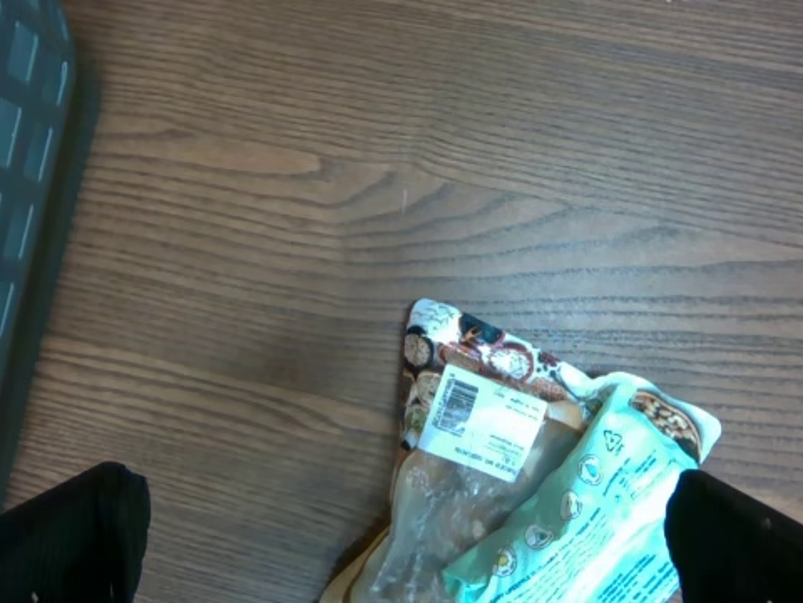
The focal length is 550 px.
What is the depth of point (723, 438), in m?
0.265
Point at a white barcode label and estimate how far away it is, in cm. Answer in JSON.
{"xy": [485, 417], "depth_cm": 24.0}
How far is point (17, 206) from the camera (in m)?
0.228
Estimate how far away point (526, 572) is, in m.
0.218
